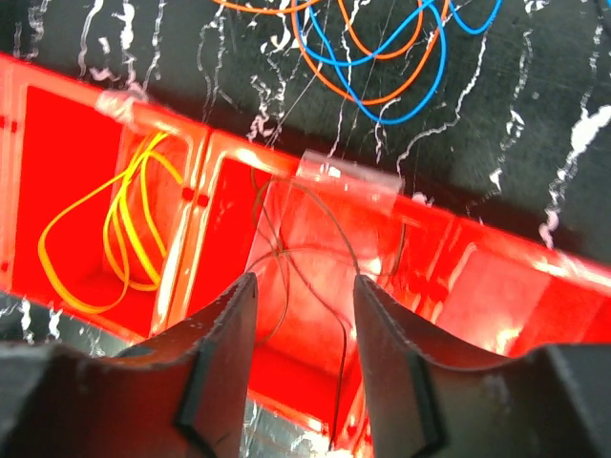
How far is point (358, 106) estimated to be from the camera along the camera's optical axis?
23.3cm

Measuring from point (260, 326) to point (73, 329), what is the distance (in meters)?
0.188

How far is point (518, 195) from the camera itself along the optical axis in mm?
222

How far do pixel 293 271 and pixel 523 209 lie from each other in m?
0.153

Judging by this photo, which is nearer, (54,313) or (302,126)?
(302,126)

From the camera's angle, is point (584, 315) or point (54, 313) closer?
point (584, 315)

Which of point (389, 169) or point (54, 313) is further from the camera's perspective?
point (54, 313)

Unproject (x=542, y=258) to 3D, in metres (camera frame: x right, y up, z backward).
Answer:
(0.096, -0.010, -0.152)

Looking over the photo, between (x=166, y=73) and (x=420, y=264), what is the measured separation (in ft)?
0.711

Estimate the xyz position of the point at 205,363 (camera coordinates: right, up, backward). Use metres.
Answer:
(-0.021, -0.026, -0.076)

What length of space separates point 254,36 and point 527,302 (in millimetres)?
242

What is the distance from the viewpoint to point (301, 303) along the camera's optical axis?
0.272 meters

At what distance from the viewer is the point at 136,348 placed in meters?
0.076

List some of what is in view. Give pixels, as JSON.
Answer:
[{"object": "fine brown cable", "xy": [281, 252]}]

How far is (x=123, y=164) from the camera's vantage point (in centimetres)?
28.0

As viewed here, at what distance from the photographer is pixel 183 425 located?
6.3cm

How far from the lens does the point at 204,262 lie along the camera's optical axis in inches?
8.06

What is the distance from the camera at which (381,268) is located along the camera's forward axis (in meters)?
0.250
